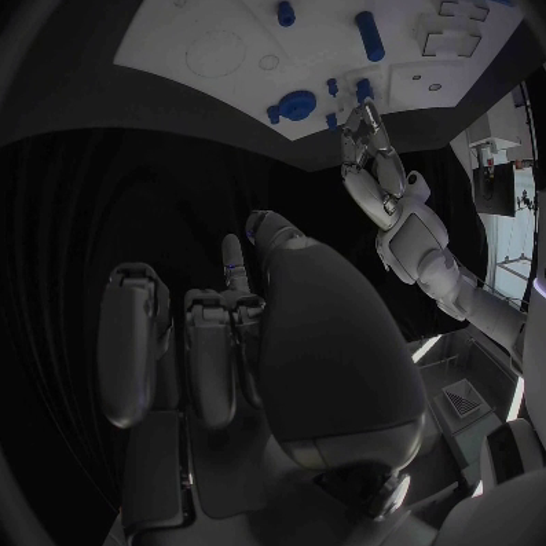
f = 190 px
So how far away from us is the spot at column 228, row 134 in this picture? 12.9 inches.
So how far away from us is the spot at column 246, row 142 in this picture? 15.3 inches.
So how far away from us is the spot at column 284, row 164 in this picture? 25.3 inches.
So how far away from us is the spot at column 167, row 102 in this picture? 7.2 inches.
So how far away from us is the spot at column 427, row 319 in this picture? 40.7 inches.
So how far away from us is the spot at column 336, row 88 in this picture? 8.0 inches.
